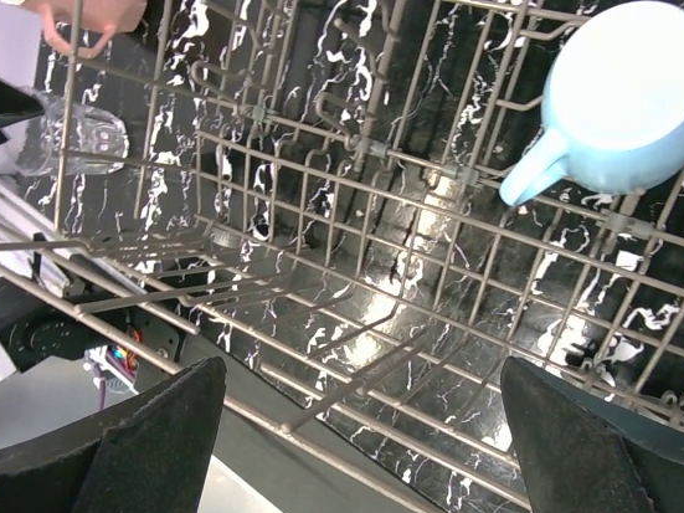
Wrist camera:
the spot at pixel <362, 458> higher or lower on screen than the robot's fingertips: lower
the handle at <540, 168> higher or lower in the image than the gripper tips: higher
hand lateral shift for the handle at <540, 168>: right by 87 mm
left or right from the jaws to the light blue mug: right
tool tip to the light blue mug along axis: 108 mm
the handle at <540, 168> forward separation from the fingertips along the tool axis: 121 mm
